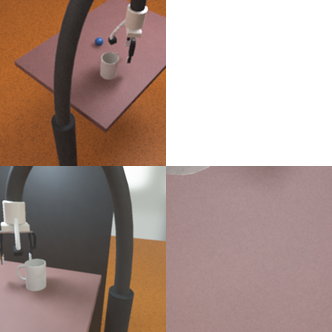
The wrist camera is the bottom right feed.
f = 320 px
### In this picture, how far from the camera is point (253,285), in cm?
Point (253,285) sits about 17.4 cm away.

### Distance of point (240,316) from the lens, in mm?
Its depth is about 185 mm.

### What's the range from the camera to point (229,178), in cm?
Somewhere near 14.0 cm.

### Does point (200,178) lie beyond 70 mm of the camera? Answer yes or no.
Yes.

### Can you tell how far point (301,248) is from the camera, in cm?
16.7 cm from the camera.

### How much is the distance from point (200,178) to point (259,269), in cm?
5.8 cm

